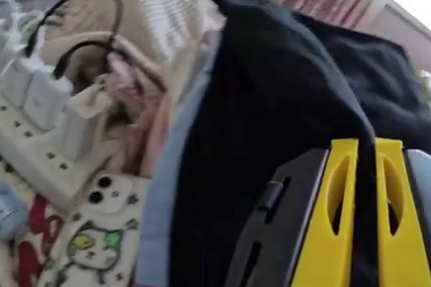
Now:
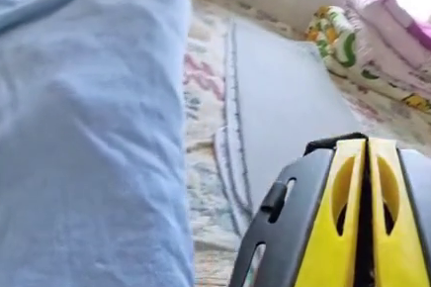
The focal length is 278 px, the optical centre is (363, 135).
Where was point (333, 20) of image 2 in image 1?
[425, 84]
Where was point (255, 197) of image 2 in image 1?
hidden
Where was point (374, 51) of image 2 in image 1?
out of view
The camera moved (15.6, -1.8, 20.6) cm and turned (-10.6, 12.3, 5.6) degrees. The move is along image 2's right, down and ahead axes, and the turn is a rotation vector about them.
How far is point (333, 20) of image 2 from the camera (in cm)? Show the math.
Same point in image 1: (425, 84)
Lens distortion: too large to triangulate
Estimated depth ≈ 148.0 cm
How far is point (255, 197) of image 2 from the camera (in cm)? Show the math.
Same point in image 1: hidden, so can't triangulate
Estimated depth ≈ 41.2 cm
